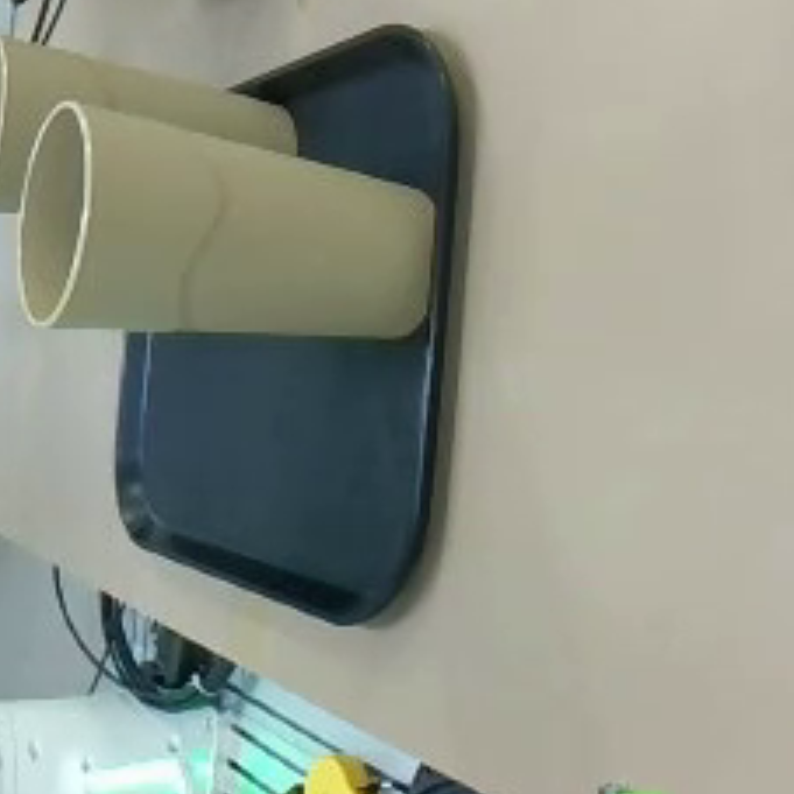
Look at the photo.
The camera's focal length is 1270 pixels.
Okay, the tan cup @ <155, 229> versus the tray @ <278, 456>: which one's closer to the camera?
the tan cup
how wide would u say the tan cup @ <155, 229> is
about 7.2 cm
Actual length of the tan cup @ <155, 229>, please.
about 16.7 cm
